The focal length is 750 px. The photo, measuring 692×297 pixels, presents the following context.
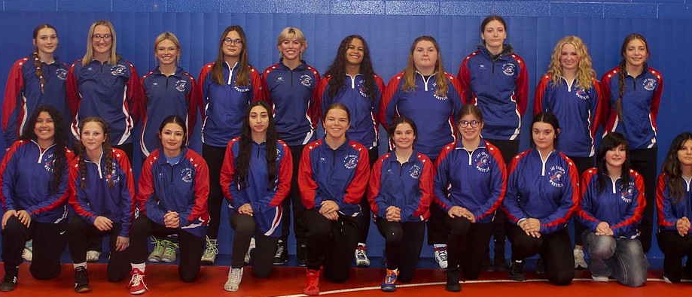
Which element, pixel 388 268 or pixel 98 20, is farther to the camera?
pixel 98 20

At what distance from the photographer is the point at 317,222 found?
4892 mm

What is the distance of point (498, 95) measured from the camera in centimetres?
548

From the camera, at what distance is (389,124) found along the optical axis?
548 centimetres

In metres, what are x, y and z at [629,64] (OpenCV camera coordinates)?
(2.11, -0.63, 5.58)

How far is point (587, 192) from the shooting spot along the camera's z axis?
5.22 meters

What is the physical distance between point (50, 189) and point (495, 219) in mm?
3068

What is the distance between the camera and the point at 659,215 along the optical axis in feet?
17.1

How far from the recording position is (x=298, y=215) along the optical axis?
5463mm

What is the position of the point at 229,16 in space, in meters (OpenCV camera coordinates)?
(-0.93, -1.05, 6.04)

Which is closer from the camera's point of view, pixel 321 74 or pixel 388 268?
pixel 388 268

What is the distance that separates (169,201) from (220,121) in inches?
28.6

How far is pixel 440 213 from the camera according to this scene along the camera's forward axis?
526 cm

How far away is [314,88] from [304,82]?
92 mm

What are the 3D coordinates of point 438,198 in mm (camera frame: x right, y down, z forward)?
(631, 344, 5123)

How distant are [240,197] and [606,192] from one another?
2510 millimetres

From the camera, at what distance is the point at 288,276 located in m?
5.25

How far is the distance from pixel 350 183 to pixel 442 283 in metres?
0.92

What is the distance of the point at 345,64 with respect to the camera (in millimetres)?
5454

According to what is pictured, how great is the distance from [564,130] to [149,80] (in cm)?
306

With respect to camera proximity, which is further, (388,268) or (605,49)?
(605,49)
